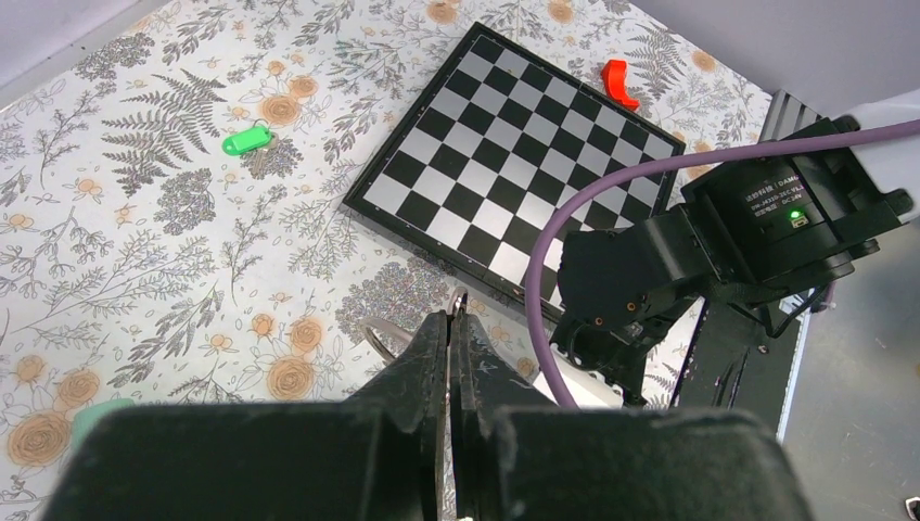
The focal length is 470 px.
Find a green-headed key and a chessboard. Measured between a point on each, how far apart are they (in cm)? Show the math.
Green-headed key: pixel (254, 138), depth: about 47.6 cm
Chessboard: pixel (509, 136), depth: about 53.9 cm
Offset across the image: about 26.8 cm
Depth offset = 53.9 - 47.6 = 6.3 cm
Straight-line distance = sqrt(offset across the image^2 + depth offset^2) = sqrt(26.8^2 + 6.3^2) = 27.5 cm
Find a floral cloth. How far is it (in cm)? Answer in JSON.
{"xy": [196, 274], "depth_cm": 42.1}
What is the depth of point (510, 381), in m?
0.088
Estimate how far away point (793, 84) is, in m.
0.720
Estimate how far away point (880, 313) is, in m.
0.605
